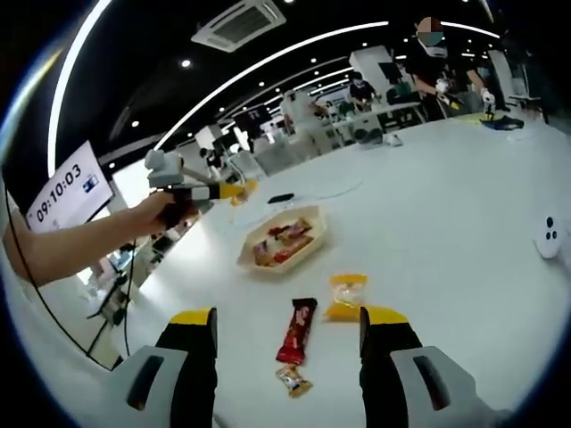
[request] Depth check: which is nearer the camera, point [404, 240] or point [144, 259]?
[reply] Point [404, 240]
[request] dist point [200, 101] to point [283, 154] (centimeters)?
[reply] 327.2 centimeters
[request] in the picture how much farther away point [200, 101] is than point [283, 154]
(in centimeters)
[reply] 153.2 centimeters
